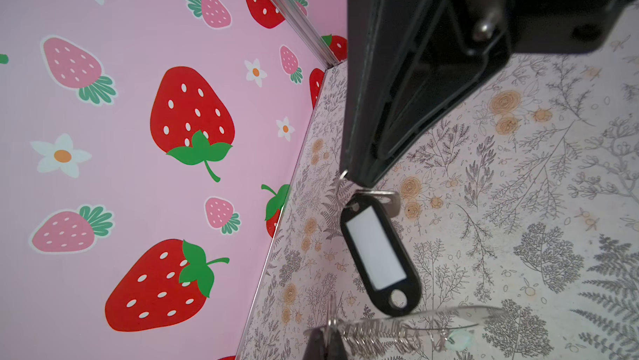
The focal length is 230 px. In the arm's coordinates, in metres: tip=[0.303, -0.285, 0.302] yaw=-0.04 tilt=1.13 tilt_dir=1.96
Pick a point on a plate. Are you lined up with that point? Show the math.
Plate: pixel (419, 320)
Where the gripper would land if it went straight down: (482, 341)
Error right in the image: about -0.071 m
Error up in the image: about 0.025 m
Image right, in the arm's axes = (cos(yaw), sin(yaw)) = (cos(-0.04), sin(-0.04)) = (0.999, -0.040)
Image up, in the arm's axes = (-sin(yaw), cos(yaw)) = (0.040, 0.999)
Move = error right * image right + error up * image up = -0.071 * (0.999, -0.040) + 0.025 * (0.040, 0.999) = (-0.070, 0.028) m
Target = tip + move = (0.303, -0.285) + (-0.070, 0.028) = (0.233, -0.257) m
Distance to move = sqrt((-0.070)^2 + 0.028^2) = 0.075 m
Lined up (within 0.02 m)? 0.075 >= 0.02, so no
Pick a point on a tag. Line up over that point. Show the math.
Tag: pixel (380, 254)
Where the gripper would land if it went straight down: (482, 341)
Error right in the image: about 0.028 m, ignoring height (the point only appears left of the landing spot because of the viewpoint)
Error up in the image: about 0.028 m
Image right, in the arm's axes = (cos(yaw), sin(yaw)) = (cos(-0.04), sin(-0.04)) = (0.999, -0.040)
Image up, in the arm's axes = (-sin(yaw), cos(yaw)) = (0.040, 0.999)
Move = error right * image right + error up * image up = 0.028 * (0.999, -0.040) + 0.028 * (0.040, 0.999) = (0.029, 0.027) m
Target = tip + move = (0.303, -0.285) + (0.029, 0.027) = (0.332, -0.258) m
Distance to move = sqrt(0.029^2 + 0.027^2) = 0.040 m
Lined up before moving (within 0.02 m)? 0.040 >= 0.02, so no
